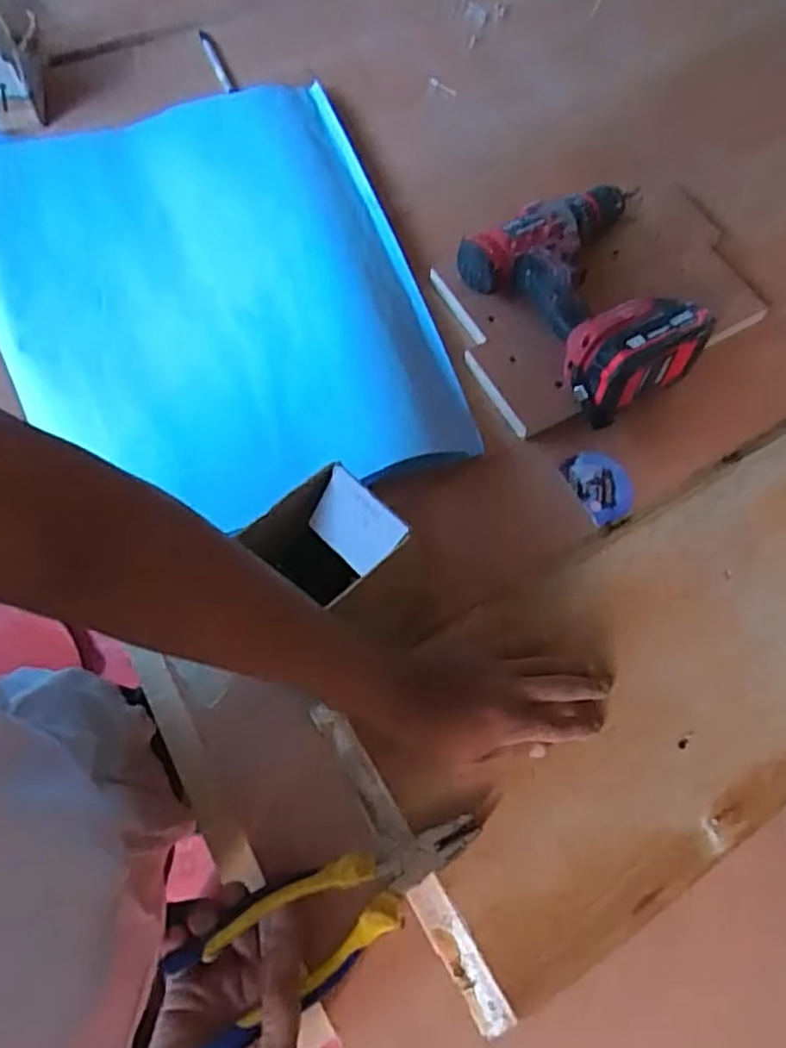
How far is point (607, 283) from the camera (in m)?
0.610
